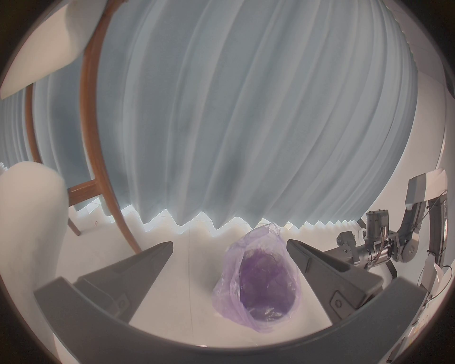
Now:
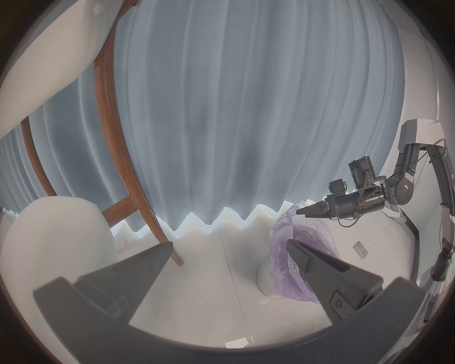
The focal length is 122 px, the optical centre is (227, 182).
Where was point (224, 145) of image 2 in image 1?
[207, 149]
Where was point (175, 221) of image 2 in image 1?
[146, 214]
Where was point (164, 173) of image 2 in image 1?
[142, 164]
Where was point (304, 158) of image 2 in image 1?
[289, 180]
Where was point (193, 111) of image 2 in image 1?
[183, 110]
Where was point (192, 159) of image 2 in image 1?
[174, 156]
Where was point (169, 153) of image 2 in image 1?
[151, 146]
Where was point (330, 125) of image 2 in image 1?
[324, 152]
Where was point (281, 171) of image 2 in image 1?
[264, 188]
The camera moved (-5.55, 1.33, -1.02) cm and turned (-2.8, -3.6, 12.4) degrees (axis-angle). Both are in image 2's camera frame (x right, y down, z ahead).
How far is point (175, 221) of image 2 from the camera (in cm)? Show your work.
Match in image 1: (146, 214)
Lens distortion: too large to triangulate
Depth ≈ 50.3 cm
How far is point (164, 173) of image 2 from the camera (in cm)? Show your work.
Match in image 1: (142, 164)
Lens distortion: too large to triangulate
Depth ≈ 37.0 cm
